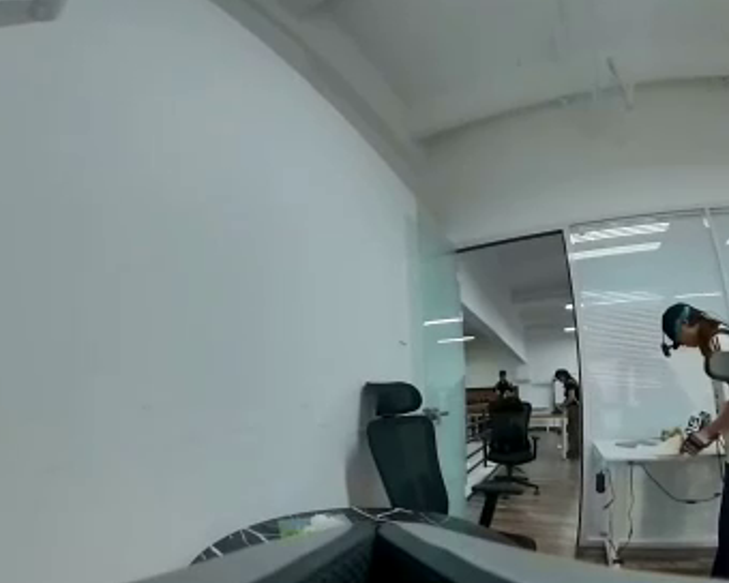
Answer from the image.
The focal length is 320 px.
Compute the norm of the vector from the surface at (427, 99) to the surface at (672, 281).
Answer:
Roughly 2.43 m
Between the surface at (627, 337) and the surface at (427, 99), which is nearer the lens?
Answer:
The surface at (627, 337)
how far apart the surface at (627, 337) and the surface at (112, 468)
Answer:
Roughly 2.78 m
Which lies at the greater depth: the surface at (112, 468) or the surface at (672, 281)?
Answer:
The surface at (672, 281)
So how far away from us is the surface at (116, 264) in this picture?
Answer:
Roughly 0.66 m
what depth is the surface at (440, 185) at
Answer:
Roughly 3.02 m
